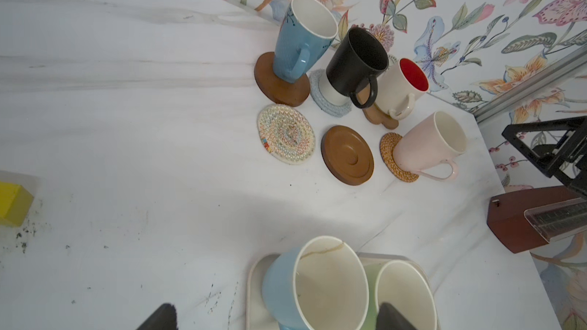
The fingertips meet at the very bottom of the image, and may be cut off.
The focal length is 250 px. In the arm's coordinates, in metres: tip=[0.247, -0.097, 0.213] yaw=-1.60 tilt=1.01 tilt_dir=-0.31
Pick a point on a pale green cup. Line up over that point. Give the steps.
Pale green cup: pixel (397, 284)
Spot straight below the gripper: (199, 316)
Gap right in the picture ~ 0.210 m
Gap up in the picture ~ 0.031 m
Picture right, in the arm's axes = (cos(yaw), sin(yaw)) = (cos(-1.60), sin(-1.60)) = (-0.029, -1.000)
Picture up, in the arm's axes = (-sin(yaw), cos(yaw)) = (1.000, -0.029)
Move = gap right * picture right + gap up * picture up = 0.210 * (-0.029, -1.000) + 0.031 * (1.000, -0.029) = (0.025, -0.211) m
Goal = tip + move = (0.247, -0.097) + (0.025, -0.211) = (0.272, -0.308) m
Distance to move = sqrt(0.025**2 + (-0.211)**2) = 0.212 m
Lined up before moving (within 0.02 m)? 0.212 >= 0.02, so no
